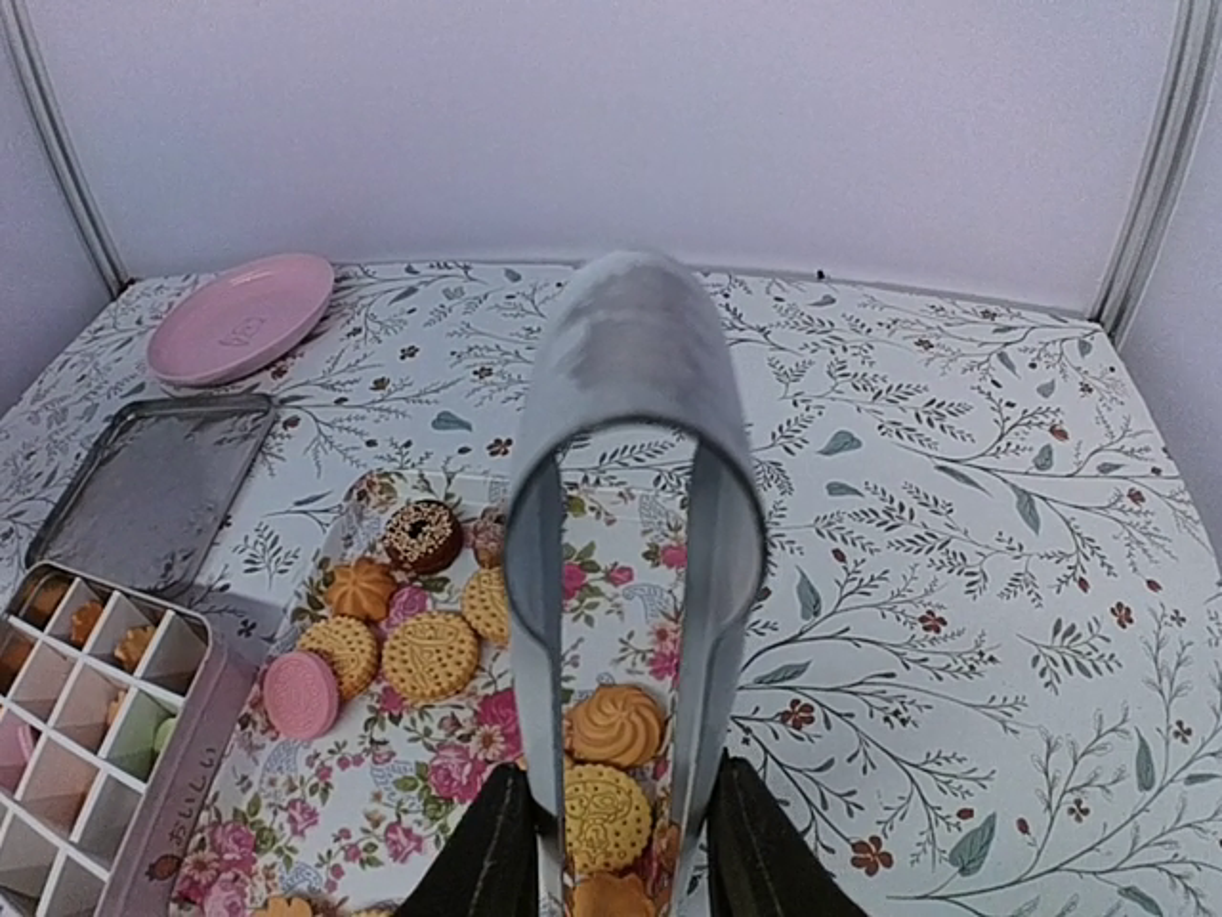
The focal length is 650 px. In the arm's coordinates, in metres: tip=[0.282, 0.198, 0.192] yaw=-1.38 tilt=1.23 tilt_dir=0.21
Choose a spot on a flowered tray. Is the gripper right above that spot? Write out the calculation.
Flowered tray: at (337, 820)
Where the gripper would land: (654, 897)
Offset right in the image ≈ -0.142 m
Offset up in the image ≈ 0.029 m
Image right, in the arm's axes = (cos(yaw), sin(yaw)) = (cos(-1.38), sin(-1.38)) = (0.190, -0.982)
Image up, in the arm's axes = (-sin(yaw), cos(yaw)) = (0.982, 0.190)
Move = offset right · image right + offset up · image up = -0.142 · (0.190, -0.982) + 0.029 · (0.982, 0.190) = (0.001, 0.145) m
New position = tip + move = (0.282, 0.198) + (0.001, 0.145) = (0.283, 0.343) m
Length of the move = √(0.001² + 0.145²) = 0.145 m
Lined up (within 0.02 m)? 0.145 ≥ 0.02, so no
